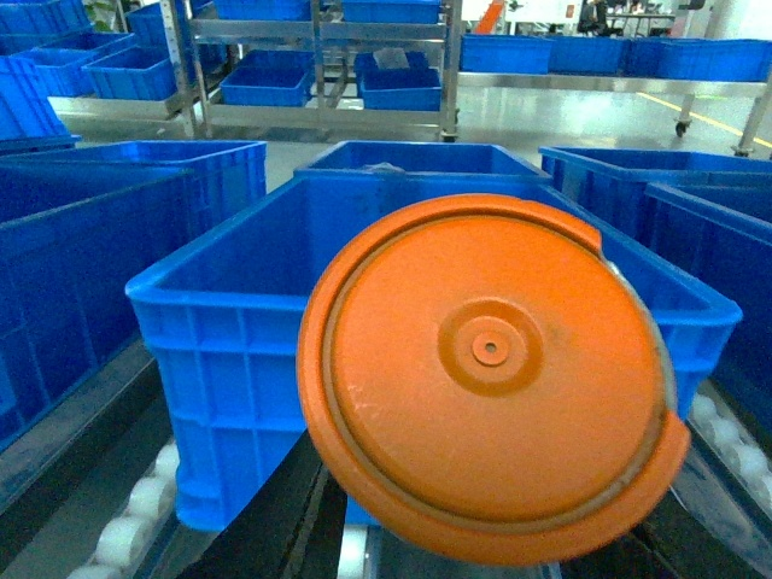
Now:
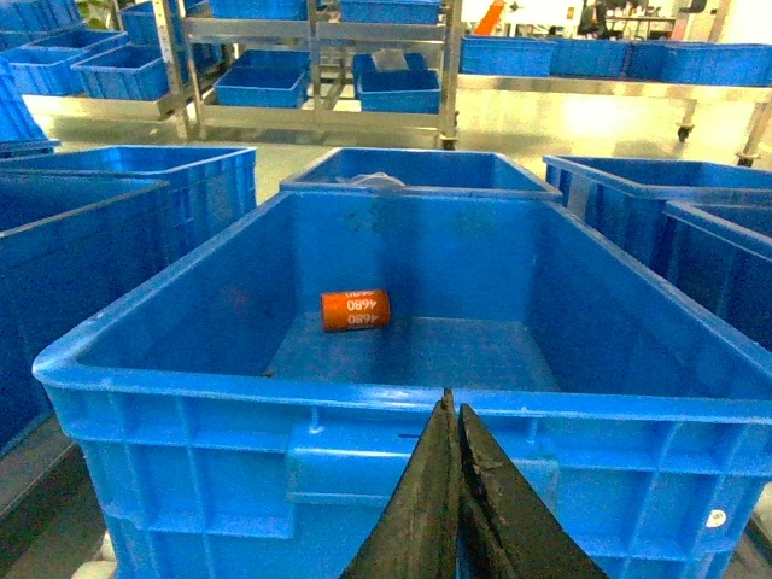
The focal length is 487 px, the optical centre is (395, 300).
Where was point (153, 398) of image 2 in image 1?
[218, 313]
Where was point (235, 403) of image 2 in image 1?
[282, 315]
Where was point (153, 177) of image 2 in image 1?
[178, 166]
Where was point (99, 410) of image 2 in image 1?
[174, 327]
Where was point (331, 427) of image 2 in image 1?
hidden
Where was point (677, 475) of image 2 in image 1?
hidden
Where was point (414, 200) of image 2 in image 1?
[417, 184]
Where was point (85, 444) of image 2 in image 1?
[162, 354]
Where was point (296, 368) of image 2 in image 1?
hidden
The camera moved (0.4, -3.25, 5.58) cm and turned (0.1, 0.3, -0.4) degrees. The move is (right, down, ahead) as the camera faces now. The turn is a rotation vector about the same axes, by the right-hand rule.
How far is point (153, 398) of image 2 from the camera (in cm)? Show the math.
In image 1: (218, 313)
Lens distortion: small
Without the rotation = (218, 313) rotated by (-0.1, -0.3, 0.4) degrees = (215, 313)
Disparity in y = 313 - 398 = -85 px
Pixels from centre = 313 - 300 = 13 px
Depth = (focal length · move down - pixels from centre · move ahead) / disparity = (487 · (-3.25) - 13 · 5.58) / (-85) = (-1582.75 - 72.54) / (-85) = -1655.29 / (-85) = 19.5 cm
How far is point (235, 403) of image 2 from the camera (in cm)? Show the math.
In image 1: (282, 315)
Lens distortion: small
Without the rotation = (282, 315) rotated by (-0.1, -0.3, 0.4) degrees = (279, 315)
Disparity in y = 315 - 403 = -88 px
Pixels from centre = 315 - 300 = 15 px
Depth = (focal length · move down - pixels from centre · move ahead) / disparity = (487 · (-3.25) - 15 · 5.58) / (-88) = (-1582.75 - 83.7) / (-88) = -1666.45 / (-88) = 18.9 cm
